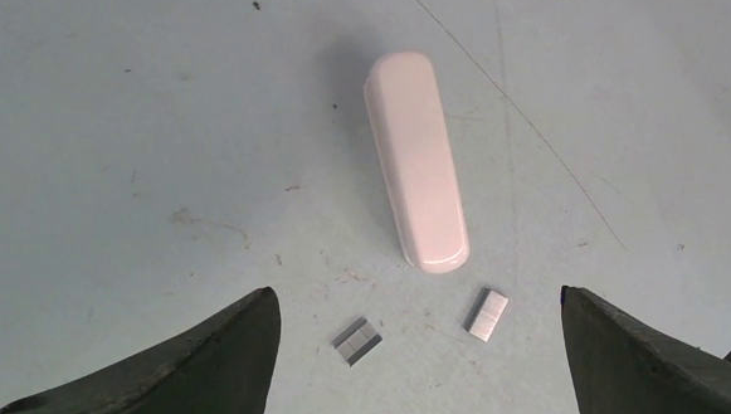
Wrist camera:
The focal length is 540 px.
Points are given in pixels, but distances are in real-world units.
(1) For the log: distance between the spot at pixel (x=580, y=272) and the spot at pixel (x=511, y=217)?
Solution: Around 5.2 centimetres.
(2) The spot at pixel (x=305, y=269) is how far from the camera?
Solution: Around 28.5 centimetres.
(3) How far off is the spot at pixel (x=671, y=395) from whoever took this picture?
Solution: Around 7.7 centimetres.
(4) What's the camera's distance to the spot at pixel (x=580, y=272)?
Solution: Around 29.6 centimetres.
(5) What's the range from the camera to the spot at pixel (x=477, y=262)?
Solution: Around 29.2 centimetres.
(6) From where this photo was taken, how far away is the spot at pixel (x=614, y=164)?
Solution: Around 30.1 centimetres.
